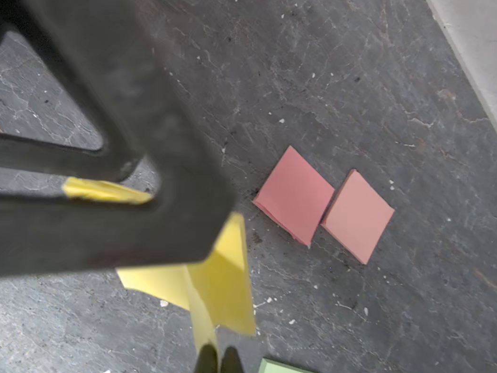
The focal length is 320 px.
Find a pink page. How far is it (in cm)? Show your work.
Position in the image: (293, 198)
Endpoints: (268, 176), (323, 213)
Size in the image = sqrt((323 - 268)**2 + (213 - 176)**2) = 66 px
Real size ~ 7.7 cm
Distance = focal length * real size / size in the image = 320 * 7.7 / 66 = 37.3 cm
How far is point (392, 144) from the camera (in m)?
0.41
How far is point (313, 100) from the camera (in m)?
0.38
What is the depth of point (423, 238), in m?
0.42
